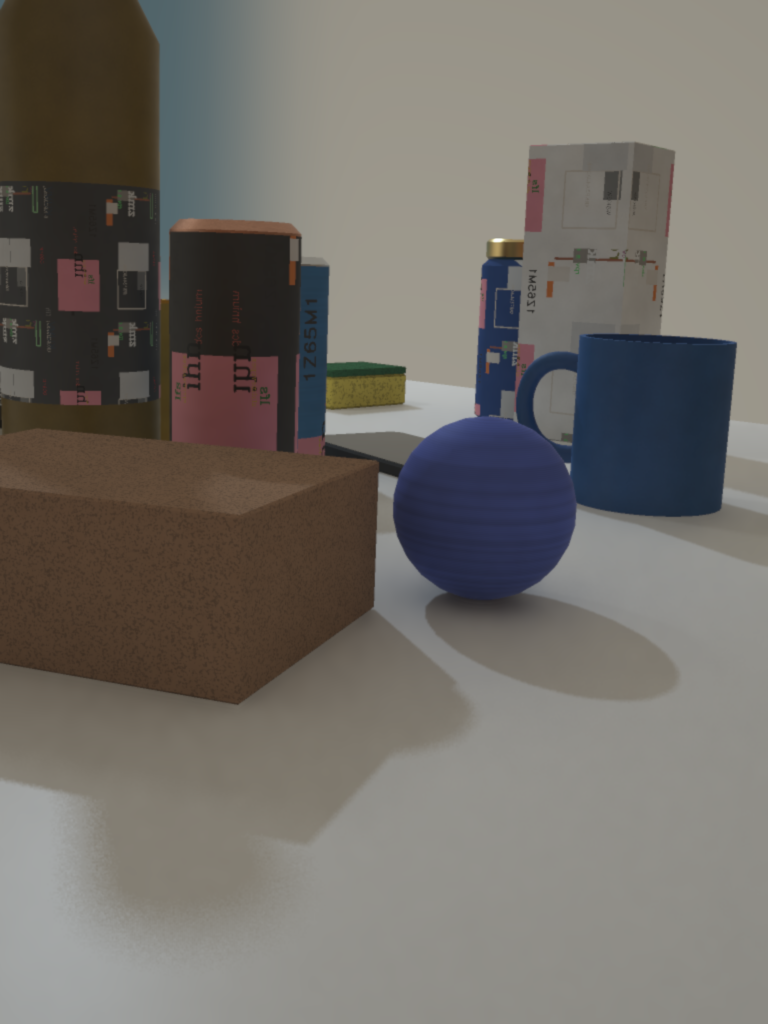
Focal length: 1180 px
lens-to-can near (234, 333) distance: 45.9 cm
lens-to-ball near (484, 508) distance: 39.9 cm
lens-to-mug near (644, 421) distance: 58.7 cm
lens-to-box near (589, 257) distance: 81.1 cm
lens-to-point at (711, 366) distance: 58.5 cm
